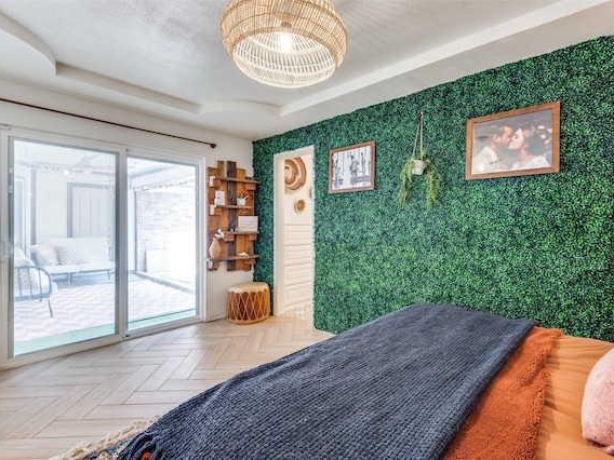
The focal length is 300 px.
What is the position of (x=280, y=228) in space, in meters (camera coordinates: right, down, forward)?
(-0.36, -0.02, 4.15)

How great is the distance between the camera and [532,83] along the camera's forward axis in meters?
2.03

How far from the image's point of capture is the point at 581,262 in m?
1.84

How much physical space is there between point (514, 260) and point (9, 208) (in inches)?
162

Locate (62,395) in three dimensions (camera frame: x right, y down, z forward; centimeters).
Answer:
(-177, 120, 224)

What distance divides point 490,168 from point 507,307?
103 centimetres

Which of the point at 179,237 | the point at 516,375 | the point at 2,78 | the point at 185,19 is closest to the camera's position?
the point at 516,375

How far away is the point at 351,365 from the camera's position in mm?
1151

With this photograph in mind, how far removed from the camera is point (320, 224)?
349cm

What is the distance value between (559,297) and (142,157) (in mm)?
4066

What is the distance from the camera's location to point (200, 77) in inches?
106

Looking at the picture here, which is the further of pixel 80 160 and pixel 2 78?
pixel 80 160

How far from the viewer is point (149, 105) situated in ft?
10.3

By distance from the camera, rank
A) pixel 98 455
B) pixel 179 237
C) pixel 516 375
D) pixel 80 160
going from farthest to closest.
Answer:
pixel 179 237
pixel 80 160
pixel 98 455
pixel 516 375

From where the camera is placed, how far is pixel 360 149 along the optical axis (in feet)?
10.1

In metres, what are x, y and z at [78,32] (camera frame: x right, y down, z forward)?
(-1.56, -1.35, 2.11)

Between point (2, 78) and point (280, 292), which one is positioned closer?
point (2, 78)

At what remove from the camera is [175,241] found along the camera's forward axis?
3792 mm

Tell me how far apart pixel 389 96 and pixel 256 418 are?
2.77 meters

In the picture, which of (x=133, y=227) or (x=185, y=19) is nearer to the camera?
(x=185, y=19)

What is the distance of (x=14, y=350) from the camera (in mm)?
2711

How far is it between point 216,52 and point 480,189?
2269 millimetres

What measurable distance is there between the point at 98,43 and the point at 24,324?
8.19ft
